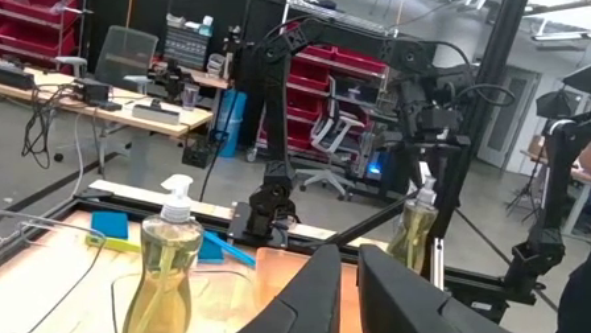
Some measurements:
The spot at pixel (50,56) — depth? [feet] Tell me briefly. Depth: 14.6 feet.
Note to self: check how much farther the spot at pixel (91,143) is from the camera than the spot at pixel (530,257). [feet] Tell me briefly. by 9.0 feet
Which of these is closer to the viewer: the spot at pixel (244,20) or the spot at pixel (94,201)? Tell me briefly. The spot at pixel (94,201) is nearer the lens.
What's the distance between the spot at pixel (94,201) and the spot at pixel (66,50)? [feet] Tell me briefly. My estimate is 14.1 feet.
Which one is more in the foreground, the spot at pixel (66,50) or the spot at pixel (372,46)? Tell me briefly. The spot at pixel (372,46), I think.
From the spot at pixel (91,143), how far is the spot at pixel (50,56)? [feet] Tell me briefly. ~4.7 feet
